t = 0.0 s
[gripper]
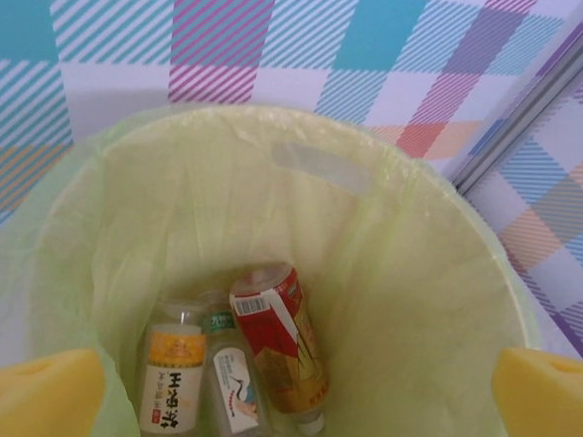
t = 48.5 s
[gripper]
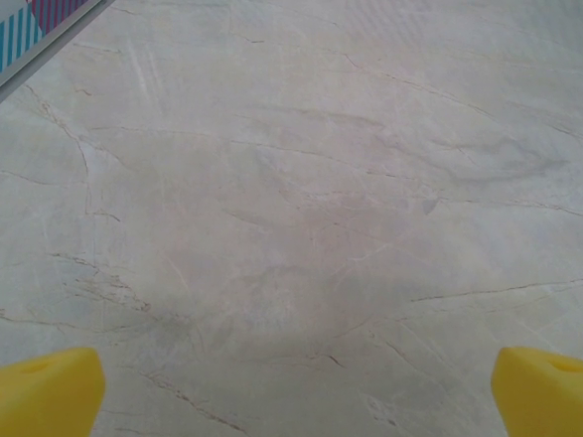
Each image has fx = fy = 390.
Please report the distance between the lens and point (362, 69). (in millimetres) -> 258
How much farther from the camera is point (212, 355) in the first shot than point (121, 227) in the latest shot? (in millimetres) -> 215
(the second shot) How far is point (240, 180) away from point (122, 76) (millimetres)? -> 125
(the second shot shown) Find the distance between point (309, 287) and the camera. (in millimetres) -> 160
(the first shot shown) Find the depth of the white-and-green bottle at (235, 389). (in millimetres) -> 377
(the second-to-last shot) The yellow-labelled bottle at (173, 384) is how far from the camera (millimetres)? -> 328
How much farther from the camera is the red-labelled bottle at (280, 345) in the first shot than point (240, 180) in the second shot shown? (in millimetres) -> 174
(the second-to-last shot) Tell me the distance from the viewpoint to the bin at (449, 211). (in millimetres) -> 273
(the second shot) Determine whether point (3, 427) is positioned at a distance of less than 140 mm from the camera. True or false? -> True
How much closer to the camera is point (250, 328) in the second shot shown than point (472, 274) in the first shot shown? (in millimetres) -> 110
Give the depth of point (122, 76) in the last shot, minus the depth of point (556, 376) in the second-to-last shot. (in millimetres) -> 181
